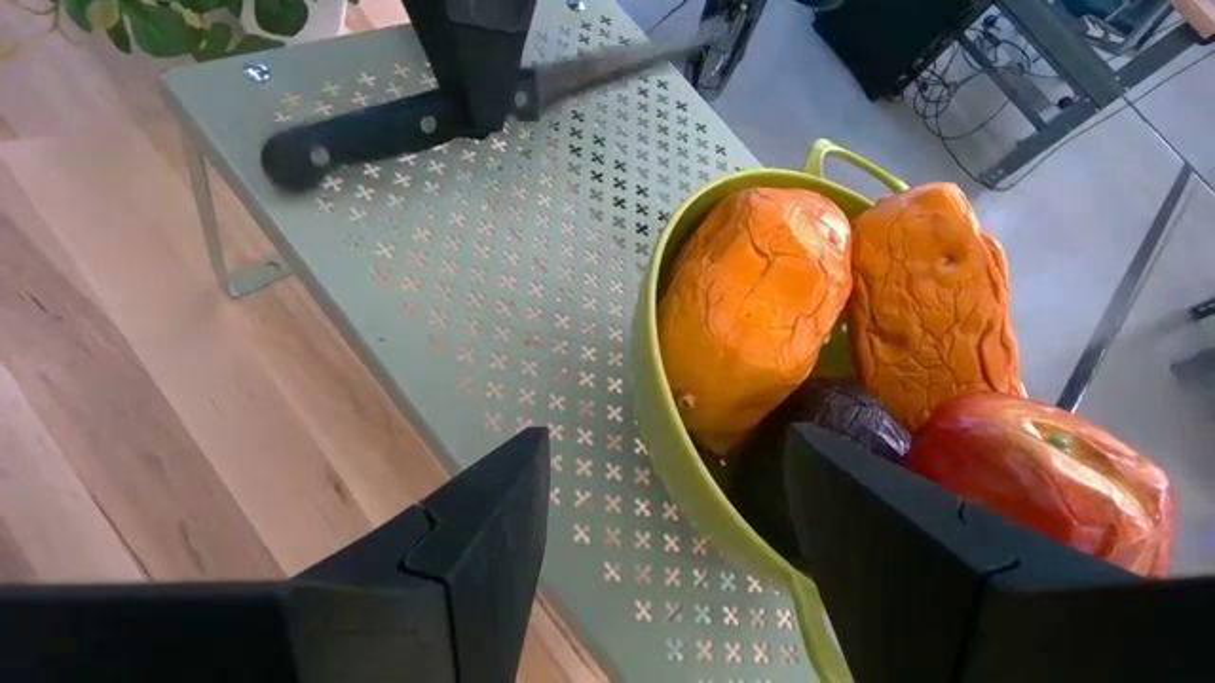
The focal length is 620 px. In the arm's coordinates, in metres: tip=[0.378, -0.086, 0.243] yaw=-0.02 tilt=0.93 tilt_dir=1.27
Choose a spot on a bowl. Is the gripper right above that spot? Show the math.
Bowl: at (686, 475)
Where the gripper would land: (536, 554)
Offset right in the image ≈ 0.025 m
Offset up in the image ≈ 0.011 m
Image right, in the arm's axes = (cos(yaw), sin(yaw)) = (cos(-0.02), sin(-0.02)) = (1.000, -0.020)
Image up, in the arm's axes = (-sin(yaw), cos(yaw)) = (0.020, 1.000)
Move = offset right × image right + offset up × image up = 0.025 × (1.000, -0.020) + 0.011 × (0.020, 1.000) = (0.025, 0.010) m
Target = tip + move = (0.378, -0.086) + (0.025, 0.010) = (0.403, -0.076) m
Distance to move = √(0.025² + 0.010²) = 0.027 m
Lined up (within 0.02 m)? 0.027 ≥ 0.02, so no
